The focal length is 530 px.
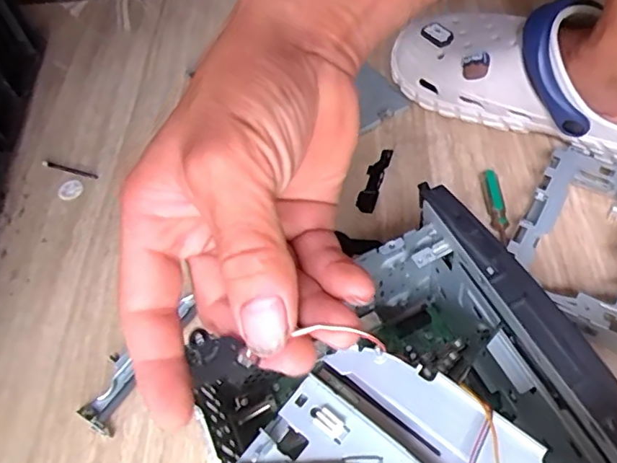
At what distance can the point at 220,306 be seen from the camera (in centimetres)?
21.1

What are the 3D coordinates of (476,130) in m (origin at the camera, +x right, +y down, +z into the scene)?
(0.153, -0.092, 0.477)

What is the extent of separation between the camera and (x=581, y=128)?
0.403 meters

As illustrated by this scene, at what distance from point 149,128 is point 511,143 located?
1.142 feet

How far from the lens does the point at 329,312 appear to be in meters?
0.188

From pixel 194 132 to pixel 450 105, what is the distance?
0.343 metres

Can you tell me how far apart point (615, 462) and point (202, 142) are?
212 mm

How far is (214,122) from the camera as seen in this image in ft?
0.607

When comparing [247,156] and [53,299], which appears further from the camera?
[53,299]

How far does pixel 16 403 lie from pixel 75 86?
34.3cm

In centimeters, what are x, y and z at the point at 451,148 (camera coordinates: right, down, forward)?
(13.0, -7.5, 47.6)

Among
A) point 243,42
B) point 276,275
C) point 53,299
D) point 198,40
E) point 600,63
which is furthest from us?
point 198,40

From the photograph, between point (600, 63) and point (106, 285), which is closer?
point (600, 63)

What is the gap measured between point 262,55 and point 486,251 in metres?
0.150

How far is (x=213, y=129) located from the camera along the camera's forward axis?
0.603 ft

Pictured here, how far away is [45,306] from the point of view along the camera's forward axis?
0.428 meters

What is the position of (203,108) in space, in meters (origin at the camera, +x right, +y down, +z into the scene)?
(-0.036, -0.043, 0.188)

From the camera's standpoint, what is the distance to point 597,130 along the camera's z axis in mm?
405

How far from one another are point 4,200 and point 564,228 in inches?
18.82

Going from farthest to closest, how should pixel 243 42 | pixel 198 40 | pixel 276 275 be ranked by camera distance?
1. pixel 198 40
2. pixel 243 42
3. pixel 276 275

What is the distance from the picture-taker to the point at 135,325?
0.673 ft

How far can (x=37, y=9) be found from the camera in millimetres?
675

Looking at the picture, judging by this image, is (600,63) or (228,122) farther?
(600,63)
